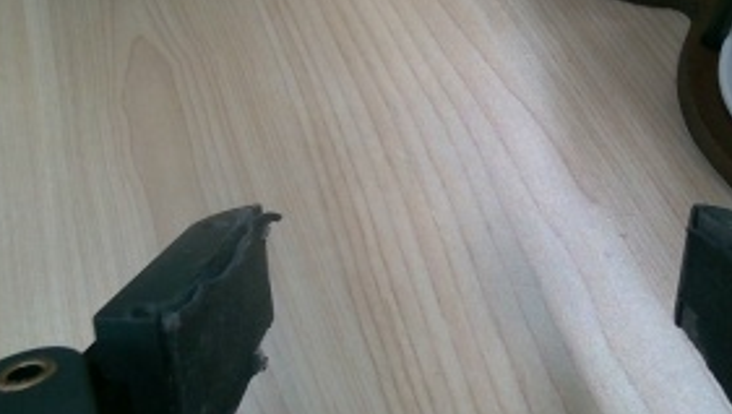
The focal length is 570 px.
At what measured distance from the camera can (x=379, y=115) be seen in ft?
0.665

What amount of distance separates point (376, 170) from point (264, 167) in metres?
0.041

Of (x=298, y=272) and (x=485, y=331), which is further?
(x=298, y=272)

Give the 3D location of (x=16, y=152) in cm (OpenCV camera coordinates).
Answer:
(-13.4, -2.1, 23.4)

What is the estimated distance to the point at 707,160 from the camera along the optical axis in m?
0.166

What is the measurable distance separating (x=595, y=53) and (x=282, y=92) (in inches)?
4.52

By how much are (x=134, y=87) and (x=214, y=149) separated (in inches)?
1.97

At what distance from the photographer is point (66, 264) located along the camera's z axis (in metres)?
0.208

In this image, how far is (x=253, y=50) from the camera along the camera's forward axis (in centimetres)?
22.8

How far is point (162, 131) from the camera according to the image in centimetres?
22.2

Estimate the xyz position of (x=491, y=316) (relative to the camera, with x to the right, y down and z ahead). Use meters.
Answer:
(0.037, 0.033, 0.165)

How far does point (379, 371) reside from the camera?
0.548 feet

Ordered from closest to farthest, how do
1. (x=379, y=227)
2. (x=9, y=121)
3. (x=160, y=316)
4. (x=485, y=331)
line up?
1. (x=160, y=316)
2. (x=485, y=331)
3. (x=379, y=227)
4. (x=9, y=121)

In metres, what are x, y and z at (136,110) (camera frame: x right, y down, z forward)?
(-0.087, -0.037, 0.229)

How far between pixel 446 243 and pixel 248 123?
0.088 meters

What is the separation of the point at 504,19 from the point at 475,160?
0.060 meters

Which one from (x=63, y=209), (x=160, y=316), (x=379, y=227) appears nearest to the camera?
(x=160, y=316)

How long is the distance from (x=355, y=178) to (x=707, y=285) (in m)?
0.128

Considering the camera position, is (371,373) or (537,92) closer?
(371,373)

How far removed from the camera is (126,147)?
8.77 inches

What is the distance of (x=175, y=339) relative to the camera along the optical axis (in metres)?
0.067

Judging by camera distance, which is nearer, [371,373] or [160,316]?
[160,316]

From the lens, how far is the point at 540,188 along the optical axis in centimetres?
17.8
